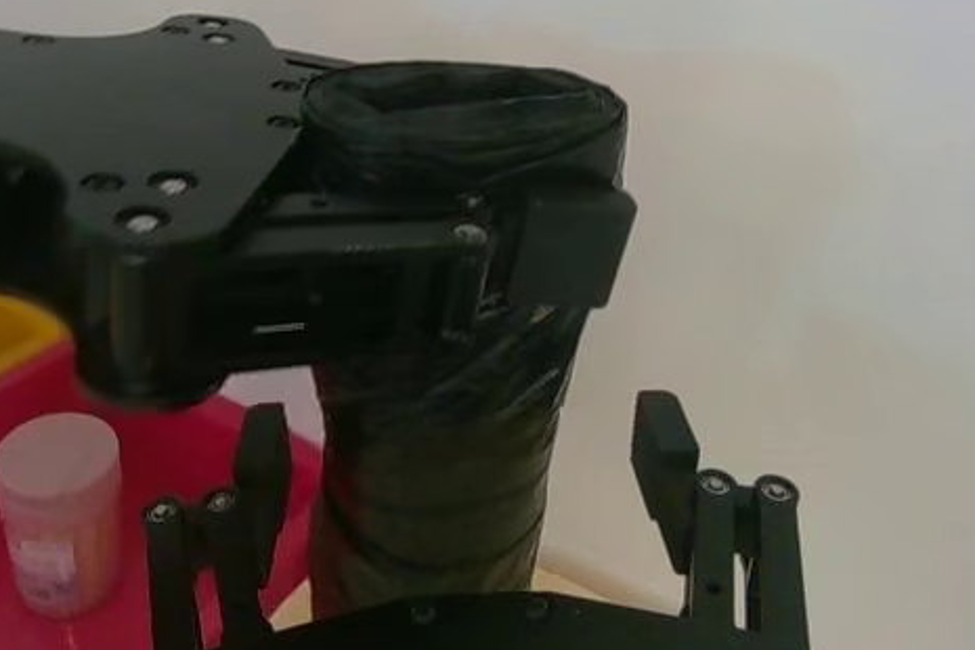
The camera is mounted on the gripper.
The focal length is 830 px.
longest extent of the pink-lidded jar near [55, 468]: 8.8cm
